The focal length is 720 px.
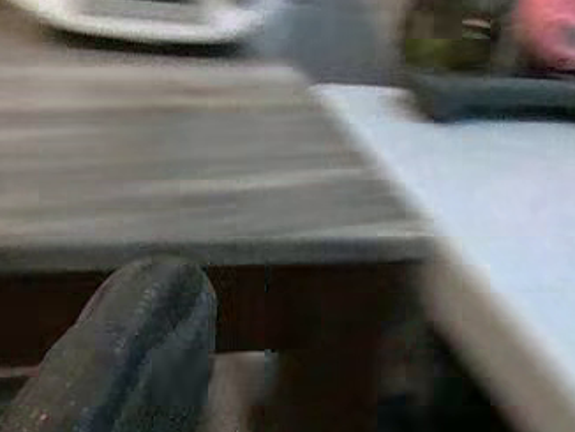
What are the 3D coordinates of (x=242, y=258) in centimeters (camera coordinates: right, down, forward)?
(-2.3, 2.3, 38.7)

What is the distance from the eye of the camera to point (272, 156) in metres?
0.50

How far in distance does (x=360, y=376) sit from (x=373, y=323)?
45 mm

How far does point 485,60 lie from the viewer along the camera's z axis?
77.3 centimetres

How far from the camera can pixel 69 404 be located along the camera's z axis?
0.220ft

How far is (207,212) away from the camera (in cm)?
41.1

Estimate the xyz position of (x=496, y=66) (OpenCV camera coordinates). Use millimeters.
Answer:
(226, -162, 762)

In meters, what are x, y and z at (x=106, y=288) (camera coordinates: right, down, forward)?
(-0.023, 0.009, 0.095)

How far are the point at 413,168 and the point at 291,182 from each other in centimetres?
10.6

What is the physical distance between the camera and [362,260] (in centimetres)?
40.3

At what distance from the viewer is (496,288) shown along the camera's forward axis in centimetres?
35.3

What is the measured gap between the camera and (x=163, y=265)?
10.0cm

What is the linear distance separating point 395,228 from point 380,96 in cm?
32.7

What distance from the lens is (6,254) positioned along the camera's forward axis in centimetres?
36.0

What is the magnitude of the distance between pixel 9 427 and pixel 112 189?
1.217 feet

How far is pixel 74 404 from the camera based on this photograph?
0.220 ft

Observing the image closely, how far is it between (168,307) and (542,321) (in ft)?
0.90

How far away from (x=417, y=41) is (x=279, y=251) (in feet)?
2.00
